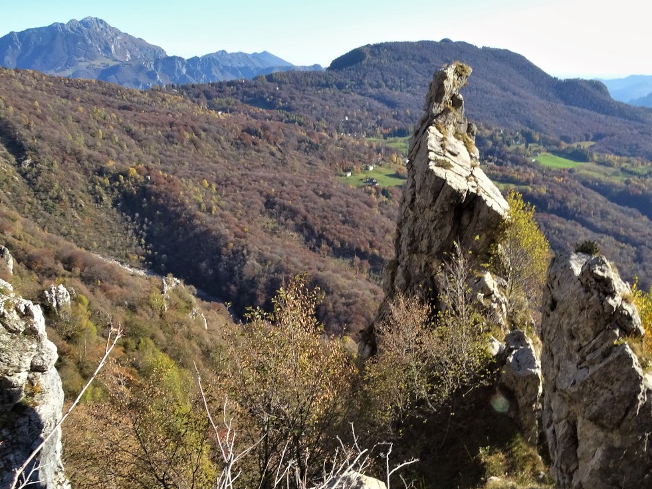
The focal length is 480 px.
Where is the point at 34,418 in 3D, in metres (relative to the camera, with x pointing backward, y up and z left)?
(-15.50, -5.36, 8.78)

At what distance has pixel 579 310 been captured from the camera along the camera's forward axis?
9.43m

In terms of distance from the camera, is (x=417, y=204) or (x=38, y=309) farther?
(x=417, y=204)

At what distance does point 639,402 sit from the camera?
810cm

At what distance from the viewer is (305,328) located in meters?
16.1

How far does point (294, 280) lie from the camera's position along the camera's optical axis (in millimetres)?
18418

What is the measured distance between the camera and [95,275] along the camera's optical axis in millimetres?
83836

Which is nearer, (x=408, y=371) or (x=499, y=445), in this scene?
(x=499, y=445)

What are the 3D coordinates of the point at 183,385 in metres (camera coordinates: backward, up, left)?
(-39.17, -11.27, 11.14)

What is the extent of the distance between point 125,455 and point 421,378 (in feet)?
31.8

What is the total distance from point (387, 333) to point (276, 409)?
636cm

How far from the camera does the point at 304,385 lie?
1431 cm

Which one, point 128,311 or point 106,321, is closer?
point 106,321

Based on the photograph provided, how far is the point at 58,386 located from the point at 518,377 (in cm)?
1518

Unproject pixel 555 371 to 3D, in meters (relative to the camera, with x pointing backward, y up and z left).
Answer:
(-10.03, -2.79, -5.06)

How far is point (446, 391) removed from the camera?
1617cm

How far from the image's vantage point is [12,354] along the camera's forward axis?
1535cm

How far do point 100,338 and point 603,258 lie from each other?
55264 mm

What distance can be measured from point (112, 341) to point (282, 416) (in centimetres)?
1146

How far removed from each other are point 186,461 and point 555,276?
10.6 m

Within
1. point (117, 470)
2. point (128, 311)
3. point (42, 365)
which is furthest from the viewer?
point (128, 311)

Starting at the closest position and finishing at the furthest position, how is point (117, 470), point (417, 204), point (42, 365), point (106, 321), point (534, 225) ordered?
point (117, 470) → point (42, 365) → point (417, 204) → point (534, 225) → point (106, 321)

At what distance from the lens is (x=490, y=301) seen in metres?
19.8
